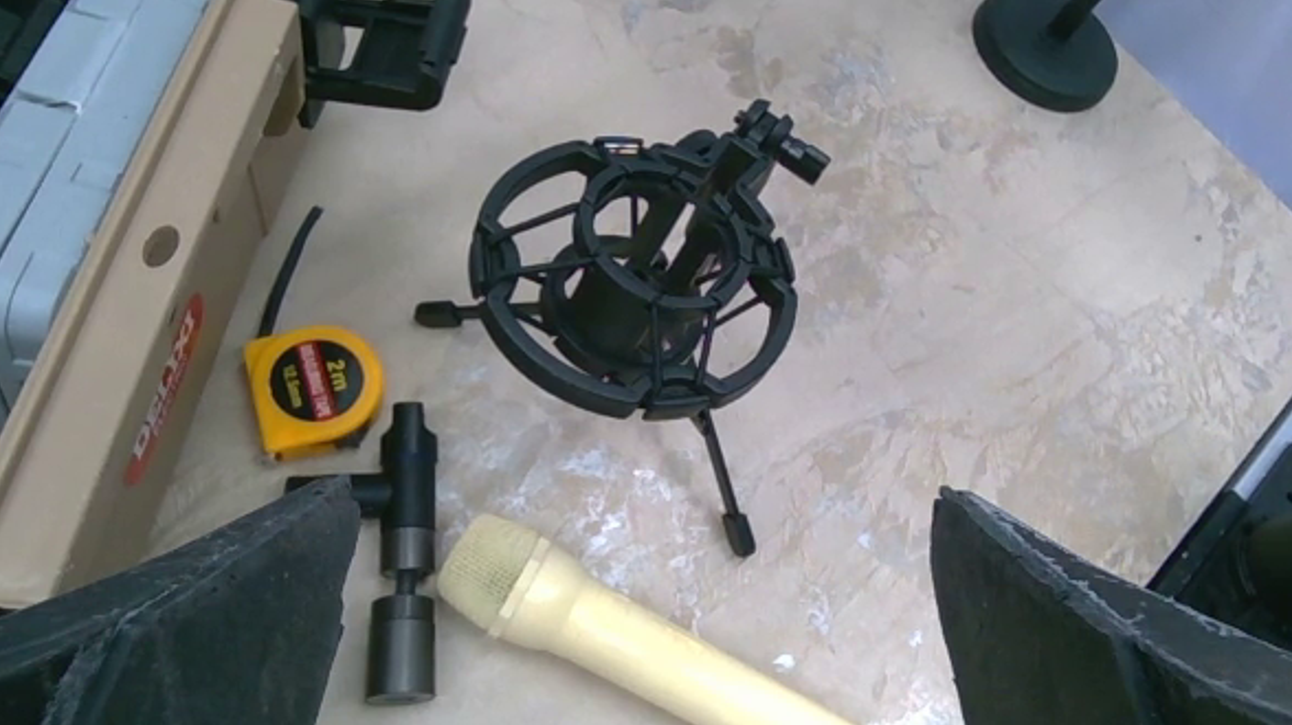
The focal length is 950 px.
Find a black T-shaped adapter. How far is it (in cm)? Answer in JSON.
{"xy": [392, 495], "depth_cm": 41.0}
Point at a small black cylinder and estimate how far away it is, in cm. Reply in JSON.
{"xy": [398, 682], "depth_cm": 37.3}
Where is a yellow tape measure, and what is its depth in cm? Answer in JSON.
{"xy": [315, 374], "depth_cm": 42.3}
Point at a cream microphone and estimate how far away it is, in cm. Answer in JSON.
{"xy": [515, 583], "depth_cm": 38.2}
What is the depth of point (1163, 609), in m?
0.096
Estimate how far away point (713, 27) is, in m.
0.605
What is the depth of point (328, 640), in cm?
13.4
